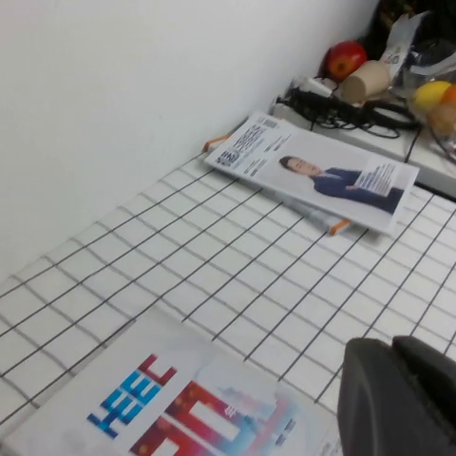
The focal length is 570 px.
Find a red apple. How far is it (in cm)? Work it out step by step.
Pixel: (345, 59)
Edge pixels: (334, 47), (354, 71)
Span in pixels = sqrt((354 - 334)^2 + (71 - 47)^2) = 31 px
Actual span ≈ 6.8 cm
Depth = focal length * actual span / span in pixels = 570 * 6.8 / 31 = 125.0 cm
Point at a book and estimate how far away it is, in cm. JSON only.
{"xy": [175, 408], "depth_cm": 55.8}
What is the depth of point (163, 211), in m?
0.827
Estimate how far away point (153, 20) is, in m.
0.654
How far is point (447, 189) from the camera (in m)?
1.001
